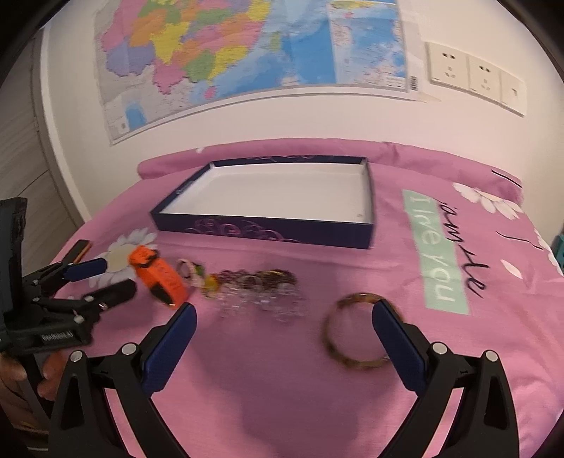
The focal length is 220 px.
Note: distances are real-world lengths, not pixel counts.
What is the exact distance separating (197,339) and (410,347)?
0.151 meters

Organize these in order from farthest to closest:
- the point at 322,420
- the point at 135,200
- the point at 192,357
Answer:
1. the point at 135,200
2. the point at 192,357
3. the point at 322,420

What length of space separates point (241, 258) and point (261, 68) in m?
0.374

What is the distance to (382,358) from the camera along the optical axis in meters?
0.123

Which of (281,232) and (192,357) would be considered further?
(281,232)

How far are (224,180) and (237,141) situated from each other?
0.455ft

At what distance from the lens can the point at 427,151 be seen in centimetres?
31.9

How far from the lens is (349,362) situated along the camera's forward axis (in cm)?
12.6

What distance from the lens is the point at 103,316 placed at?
169 millimetres

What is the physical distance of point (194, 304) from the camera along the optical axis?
0.589ft

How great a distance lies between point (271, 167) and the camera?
1.203ft

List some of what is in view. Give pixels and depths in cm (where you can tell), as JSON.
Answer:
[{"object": "orange smartwatch", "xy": [160, 278], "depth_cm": 15.2}, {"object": "open dark-blue box", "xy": [268, 233], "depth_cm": 22.7}, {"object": "brown amber bangle", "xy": [356, 329]}]

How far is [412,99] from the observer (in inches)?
10.84

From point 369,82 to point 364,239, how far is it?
0.310m

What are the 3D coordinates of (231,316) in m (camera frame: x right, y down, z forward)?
(-0.043, 0.060, 0.167)

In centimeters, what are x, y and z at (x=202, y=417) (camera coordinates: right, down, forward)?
(-5.4, 11.7, 10.3)

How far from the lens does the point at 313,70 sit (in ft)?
0.990

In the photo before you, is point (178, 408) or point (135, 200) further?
point (135, 200)
